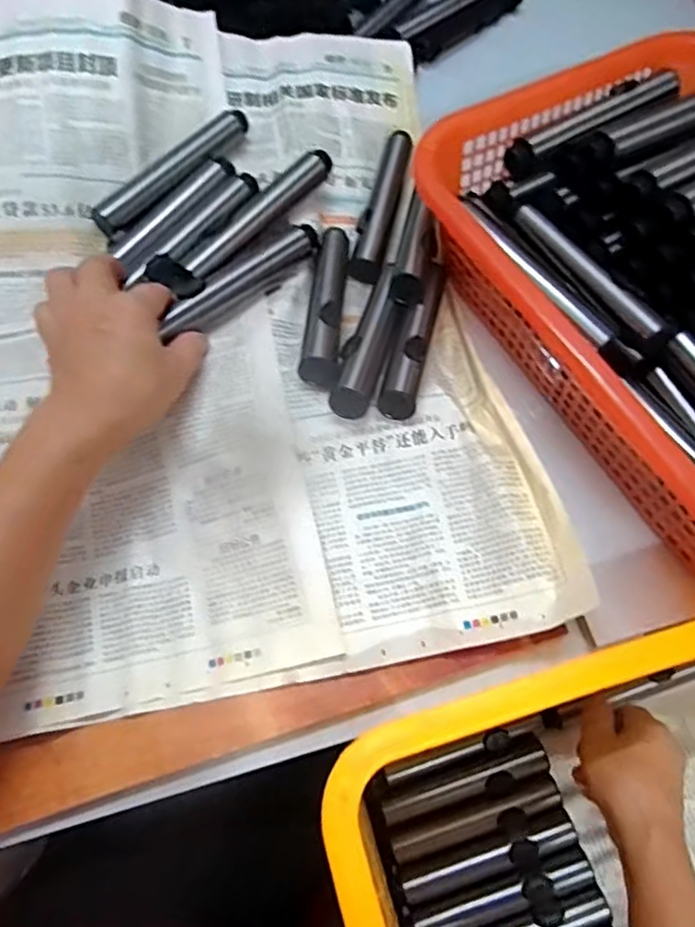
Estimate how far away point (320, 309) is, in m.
0.44
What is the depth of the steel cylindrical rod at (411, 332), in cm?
43.3
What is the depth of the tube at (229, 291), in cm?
45.4
